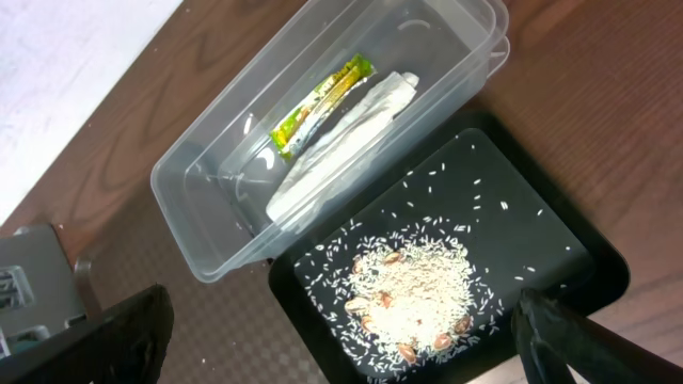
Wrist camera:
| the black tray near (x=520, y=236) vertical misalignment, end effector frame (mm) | down: 94 |
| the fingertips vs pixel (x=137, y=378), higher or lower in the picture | higher |
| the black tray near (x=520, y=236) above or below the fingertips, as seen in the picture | above |
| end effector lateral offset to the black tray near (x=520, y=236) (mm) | right: 161 |
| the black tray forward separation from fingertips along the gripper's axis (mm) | 193 |
